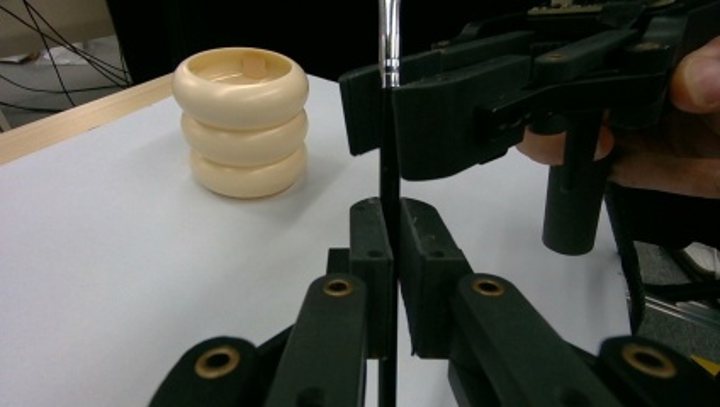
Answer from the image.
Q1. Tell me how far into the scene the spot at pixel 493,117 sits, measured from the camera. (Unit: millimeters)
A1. 89 mm

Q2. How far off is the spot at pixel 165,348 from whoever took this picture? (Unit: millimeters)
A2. 209 mm

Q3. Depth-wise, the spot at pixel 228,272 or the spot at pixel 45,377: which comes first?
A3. the spot at pixel 45,377

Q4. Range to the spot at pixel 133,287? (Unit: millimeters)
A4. 237 mm

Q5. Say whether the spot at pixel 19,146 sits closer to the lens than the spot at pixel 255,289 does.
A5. no

